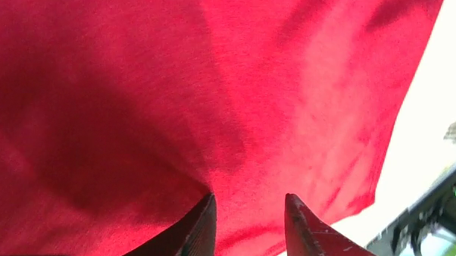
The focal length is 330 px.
* **end effector tip to the cloth located at column 130, row 95 distance (inches):** 2.8
